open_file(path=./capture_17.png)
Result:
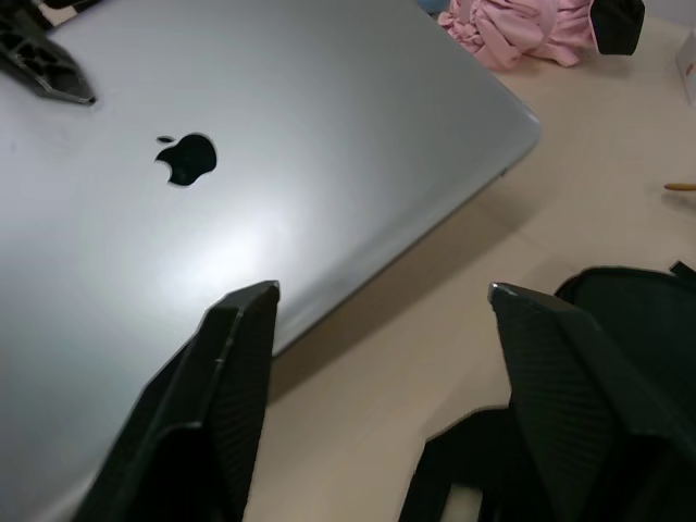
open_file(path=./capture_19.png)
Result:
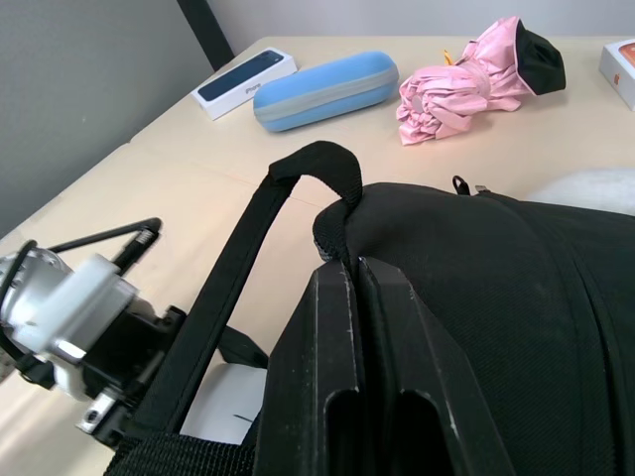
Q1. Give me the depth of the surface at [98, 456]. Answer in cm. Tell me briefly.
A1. 28.9 centimetres from the camera.

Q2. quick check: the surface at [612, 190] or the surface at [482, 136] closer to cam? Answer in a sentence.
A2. The nearer one is the surface at [612, 190].

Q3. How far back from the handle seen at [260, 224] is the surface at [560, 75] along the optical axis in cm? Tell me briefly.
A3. About 25.5 centimetres further away.

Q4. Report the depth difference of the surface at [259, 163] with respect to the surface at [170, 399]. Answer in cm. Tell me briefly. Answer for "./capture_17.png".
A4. Estimated 12.4 centimetres.

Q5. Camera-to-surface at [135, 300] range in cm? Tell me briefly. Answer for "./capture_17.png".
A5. About 16.3 centimetres from the camera.

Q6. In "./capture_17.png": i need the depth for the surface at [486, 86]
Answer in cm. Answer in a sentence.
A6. The camera is 20.9 centimetres from the surface at [486, 86].

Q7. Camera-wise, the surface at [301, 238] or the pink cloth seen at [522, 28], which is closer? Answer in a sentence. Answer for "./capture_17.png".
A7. The surface at [301, 238] is nearer.

